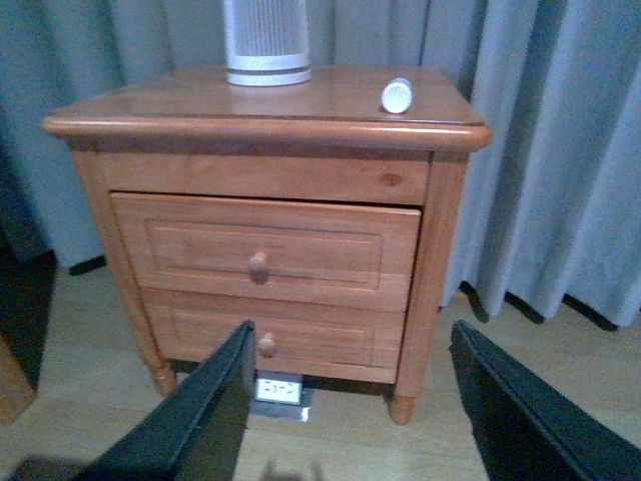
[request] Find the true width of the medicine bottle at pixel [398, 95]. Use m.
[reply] 0.033 m
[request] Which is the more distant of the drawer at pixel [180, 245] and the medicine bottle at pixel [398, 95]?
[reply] The drawer
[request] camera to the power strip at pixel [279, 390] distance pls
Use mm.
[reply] 690 mm
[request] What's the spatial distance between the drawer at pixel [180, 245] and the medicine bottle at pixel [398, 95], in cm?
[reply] 33.2 cm
